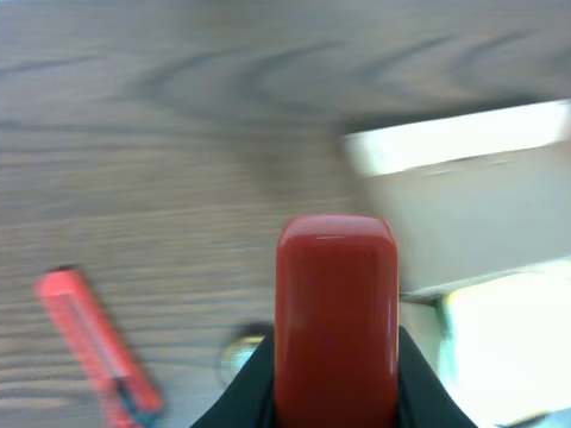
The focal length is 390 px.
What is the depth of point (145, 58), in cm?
34.8
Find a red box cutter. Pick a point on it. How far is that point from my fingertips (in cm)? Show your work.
Where the fingertips would meet: pixel (325, 351), depth ≈ 9.5 cm
Red box cutter: pixel (129, 394), depth ≈ 28.6 cm
Ahead = object depth - fingertip depth = 28.6 - 9.5 = 19.1 cm
Right of the fingertips ≈ -14.9 cm
Down from the fingertips ≈ 10.0 cm
Total distance = √(ahead² + right² + down²) = √(19.1² + (-14.9)² + 10.0²) = 26.2 cm
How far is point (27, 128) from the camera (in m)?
0.326
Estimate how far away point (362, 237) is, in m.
0.067
